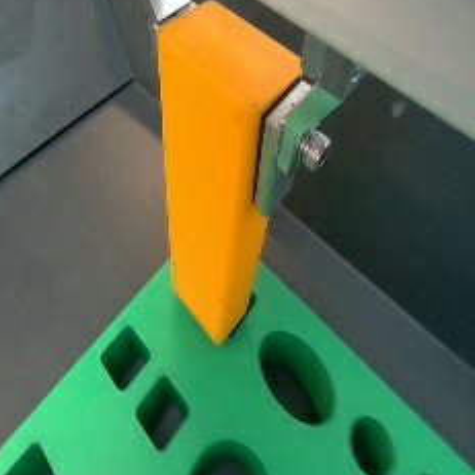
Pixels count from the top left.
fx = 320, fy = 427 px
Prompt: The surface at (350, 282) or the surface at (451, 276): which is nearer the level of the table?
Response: The surface at (350, 282)

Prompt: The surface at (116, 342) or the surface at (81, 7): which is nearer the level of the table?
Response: The surface at (116, 342)

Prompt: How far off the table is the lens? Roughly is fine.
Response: Approximately 27 cm

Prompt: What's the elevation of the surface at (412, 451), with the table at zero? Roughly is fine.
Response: Approximately 5 cm

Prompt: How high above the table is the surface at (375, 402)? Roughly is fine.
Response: Approximately 5 cm

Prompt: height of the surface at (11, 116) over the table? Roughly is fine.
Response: Approximately 3 cm

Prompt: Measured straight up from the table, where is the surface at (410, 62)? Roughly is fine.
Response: Approximately 23 cm

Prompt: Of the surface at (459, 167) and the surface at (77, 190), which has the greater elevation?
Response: The surface at (459, 167)

